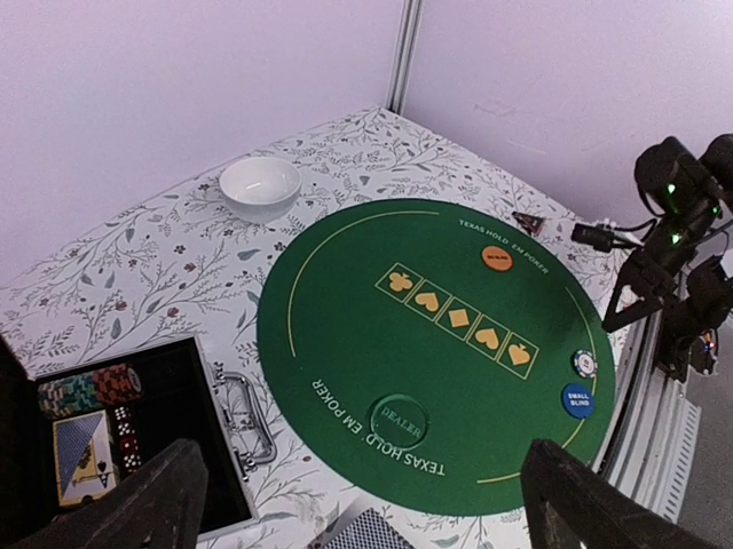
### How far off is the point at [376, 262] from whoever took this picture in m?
0.528 m

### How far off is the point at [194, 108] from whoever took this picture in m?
0.534 m

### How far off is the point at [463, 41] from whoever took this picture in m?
0.728 m

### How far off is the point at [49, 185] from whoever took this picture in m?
0.408 m

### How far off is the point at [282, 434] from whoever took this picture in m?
0.356 m

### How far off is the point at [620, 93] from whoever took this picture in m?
0.569 m

